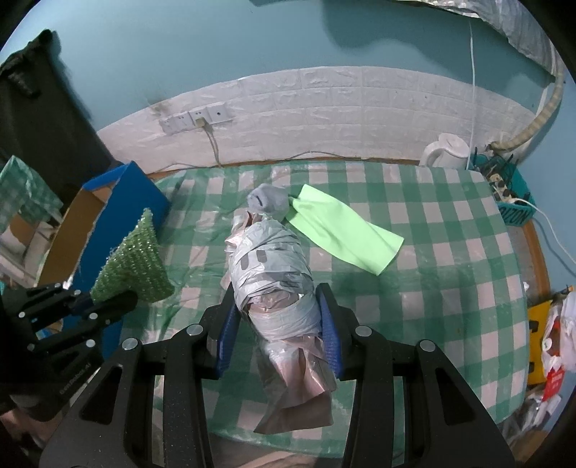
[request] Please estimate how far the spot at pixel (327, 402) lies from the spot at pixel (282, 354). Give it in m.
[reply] 0.032 metres.
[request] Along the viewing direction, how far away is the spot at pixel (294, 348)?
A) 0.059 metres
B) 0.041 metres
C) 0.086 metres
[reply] C
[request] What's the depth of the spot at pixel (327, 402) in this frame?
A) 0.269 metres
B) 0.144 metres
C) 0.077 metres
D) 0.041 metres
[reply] C
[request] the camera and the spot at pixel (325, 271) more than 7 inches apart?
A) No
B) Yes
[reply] B
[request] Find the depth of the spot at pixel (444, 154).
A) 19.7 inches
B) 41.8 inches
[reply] A
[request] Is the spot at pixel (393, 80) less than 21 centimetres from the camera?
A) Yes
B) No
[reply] B
